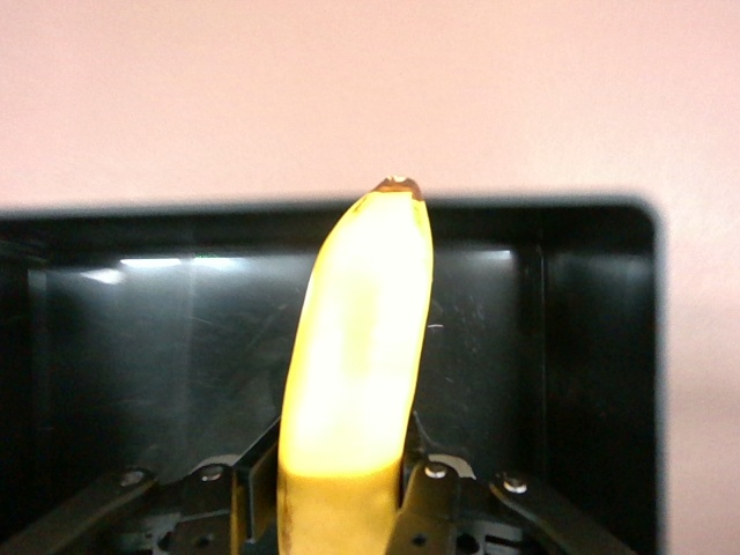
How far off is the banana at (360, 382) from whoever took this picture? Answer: I'd estimate 4.7 in.
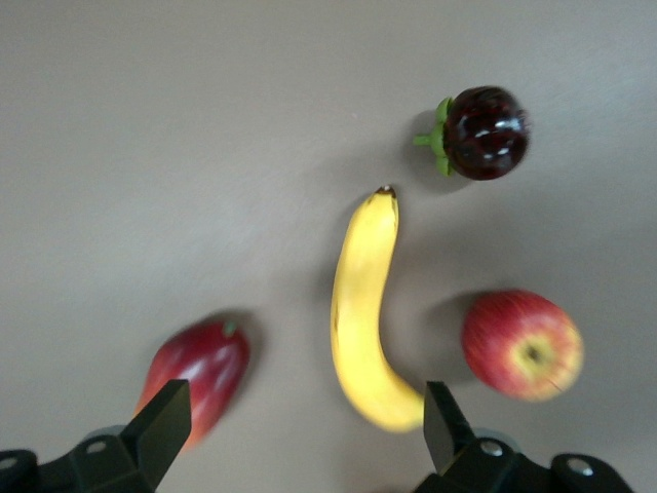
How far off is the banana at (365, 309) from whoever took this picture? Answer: I'd estimate 11.1 in.
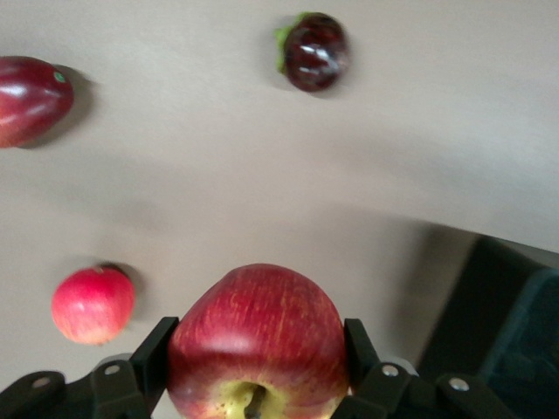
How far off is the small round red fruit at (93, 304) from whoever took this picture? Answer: I'd estimate 13.2 in.
